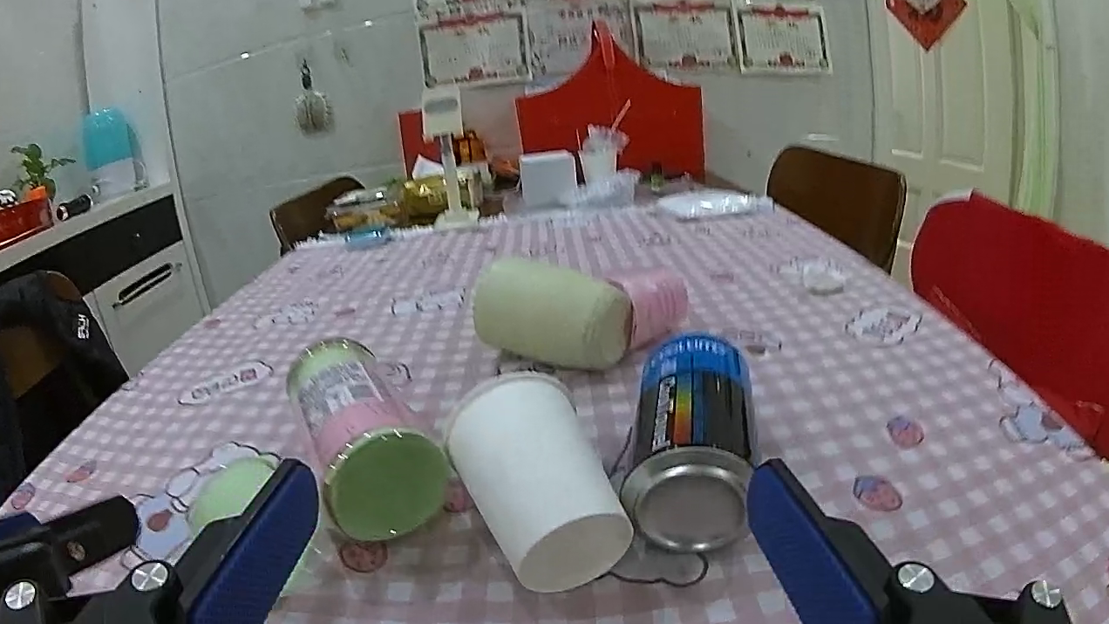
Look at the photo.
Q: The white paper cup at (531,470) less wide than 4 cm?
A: no
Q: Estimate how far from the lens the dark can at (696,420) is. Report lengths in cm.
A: It's about 22.1 cm away.
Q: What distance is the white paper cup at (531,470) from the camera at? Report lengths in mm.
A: 219 mm.
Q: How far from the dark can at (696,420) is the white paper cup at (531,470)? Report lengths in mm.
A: Just about 74 mm.
